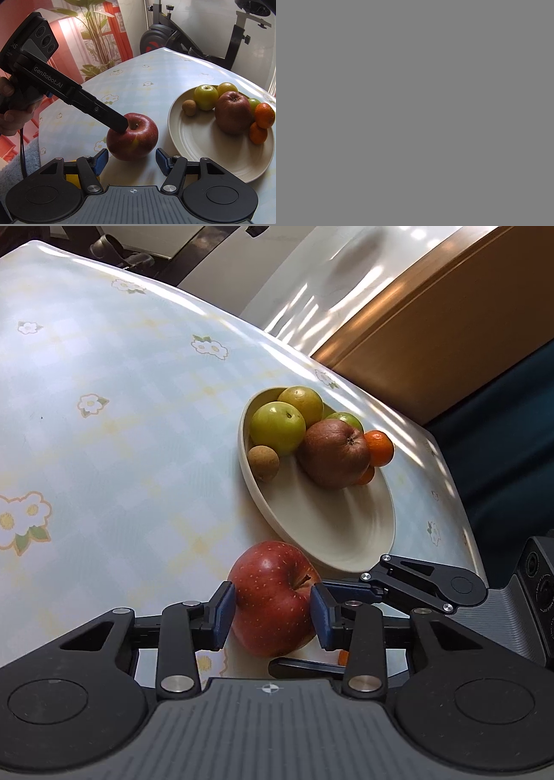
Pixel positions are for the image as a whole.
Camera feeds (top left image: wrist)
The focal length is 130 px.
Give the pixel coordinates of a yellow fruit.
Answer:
(72, 179)

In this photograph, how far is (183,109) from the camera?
0.21m

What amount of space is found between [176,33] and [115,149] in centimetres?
88.4

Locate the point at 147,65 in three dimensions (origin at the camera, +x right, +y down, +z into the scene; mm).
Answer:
(49, -186, 405)

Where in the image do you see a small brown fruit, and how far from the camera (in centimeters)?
(189, 107), 20.1 centimeters

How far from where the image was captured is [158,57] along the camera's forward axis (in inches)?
17.53

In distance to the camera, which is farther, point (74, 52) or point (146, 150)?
point (74, 52)

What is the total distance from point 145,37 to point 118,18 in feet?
1.15

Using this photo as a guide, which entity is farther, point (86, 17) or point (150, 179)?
point (86, 17)

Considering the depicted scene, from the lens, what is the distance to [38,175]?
57mm

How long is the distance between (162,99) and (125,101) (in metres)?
0.08

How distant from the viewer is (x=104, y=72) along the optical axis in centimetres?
44.3

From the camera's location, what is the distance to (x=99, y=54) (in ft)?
2.26

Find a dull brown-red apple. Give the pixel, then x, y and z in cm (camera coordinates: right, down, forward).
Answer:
[233,114], at (13.8, -0.8, 13.8)

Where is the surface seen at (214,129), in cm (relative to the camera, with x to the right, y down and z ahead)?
(13.6, 1.4, 18.2)

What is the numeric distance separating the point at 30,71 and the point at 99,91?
0.878 feet

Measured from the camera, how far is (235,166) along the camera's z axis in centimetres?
13.1

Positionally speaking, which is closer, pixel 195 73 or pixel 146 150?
pixel 146 150

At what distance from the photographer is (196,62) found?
36.4 centimetres

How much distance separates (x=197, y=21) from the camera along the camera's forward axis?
0.71 metres

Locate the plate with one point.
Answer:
[198,149]
